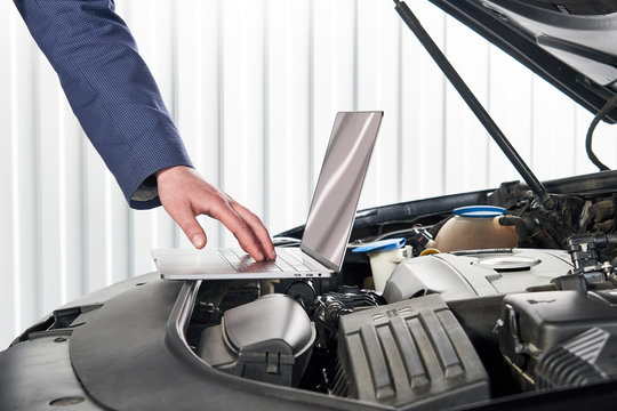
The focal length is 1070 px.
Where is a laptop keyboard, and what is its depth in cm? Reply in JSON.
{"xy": [275, 265], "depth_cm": 148.0}
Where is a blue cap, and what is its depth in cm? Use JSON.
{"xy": [381, 246], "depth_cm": 160.1}
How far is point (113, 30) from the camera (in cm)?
168.2
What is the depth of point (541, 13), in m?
1.49
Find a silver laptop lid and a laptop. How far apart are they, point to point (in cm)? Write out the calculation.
Silver laptop lid: pixel (339, 187), depth ≈ 154.3 cm
Laptop: pixel (317, 226), depth ≈ 161.7 cm
Gap across the image ≈ 6.6 cm
Depth gap = 161.7 − 154.3 = 7.4 cm
Total distance = √(gap across the image² + depth gap²) = √(6.6² + 7.4²) = 9.9 cm
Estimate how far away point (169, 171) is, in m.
1.60
